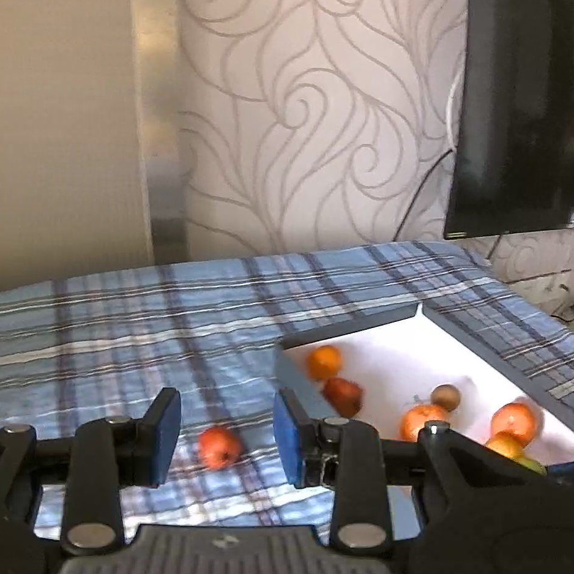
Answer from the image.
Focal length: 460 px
Operator: To line the small red fruit seen at column 220, row 448 up horizontally with the dark television in the image, which way should it slide, right or left?
Robot: Right
Operator: Suppose a cable pulls the dark television and the small red fruit seen at column 220, row 448 toward the lens at the same speed. Does the dark television arrive first?
Robot: No
Operator: With one ping from a sonar on the camera, would it pick up the echo off the small red fruit seen at column 220, row 448 before the one off the dark television?
Robot: Yes
Operator: If this photo were flipped horizontally, left to right, would the dark television be on the left or right side of the small red fruit seen at column 220, row 448?
Robot: Left
